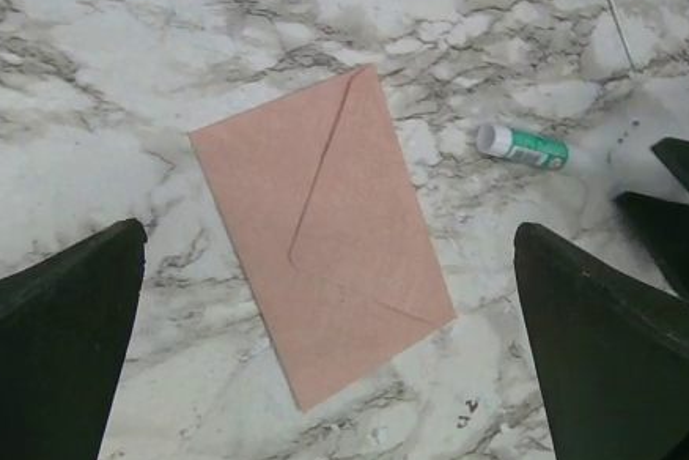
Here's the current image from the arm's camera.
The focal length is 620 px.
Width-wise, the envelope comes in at 108 millimetres.
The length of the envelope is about 163 millimetres.
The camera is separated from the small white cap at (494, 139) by 374 millimetres.
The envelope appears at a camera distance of 334 millimetres.
